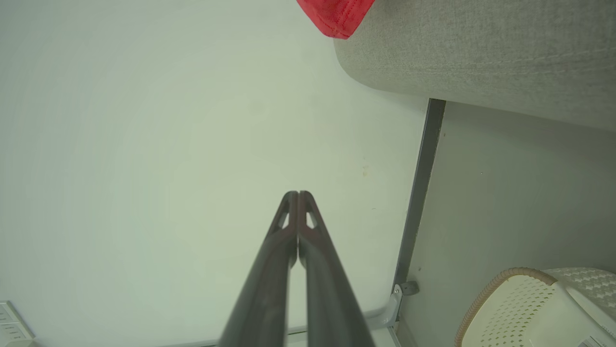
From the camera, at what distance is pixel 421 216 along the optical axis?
2.577 feet

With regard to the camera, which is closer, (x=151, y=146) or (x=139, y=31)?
(x=139, y=31)

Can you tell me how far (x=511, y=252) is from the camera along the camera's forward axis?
484mm

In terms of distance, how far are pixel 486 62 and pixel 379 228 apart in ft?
2.23

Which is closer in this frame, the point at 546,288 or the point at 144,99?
the point at 546,288

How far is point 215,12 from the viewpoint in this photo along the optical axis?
45.0 cm

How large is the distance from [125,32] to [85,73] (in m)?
0.12

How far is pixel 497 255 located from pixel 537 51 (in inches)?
21.78

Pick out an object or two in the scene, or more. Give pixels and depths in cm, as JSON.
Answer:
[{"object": "seat", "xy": [481, 53], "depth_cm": 14.5}]

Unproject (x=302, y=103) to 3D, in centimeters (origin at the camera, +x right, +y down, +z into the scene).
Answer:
(-1.2, -21.0, 56.0)

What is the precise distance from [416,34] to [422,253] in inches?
29.86

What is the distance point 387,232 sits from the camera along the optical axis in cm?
79.7

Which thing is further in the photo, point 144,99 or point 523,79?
point 144,99

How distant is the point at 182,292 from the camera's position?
2.461ft

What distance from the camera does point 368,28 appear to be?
10.49 inches

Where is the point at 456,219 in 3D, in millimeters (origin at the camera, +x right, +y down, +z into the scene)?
(405, 75, 633)

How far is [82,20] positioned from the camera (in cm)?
41.1

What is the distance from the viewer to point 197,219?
648 mm
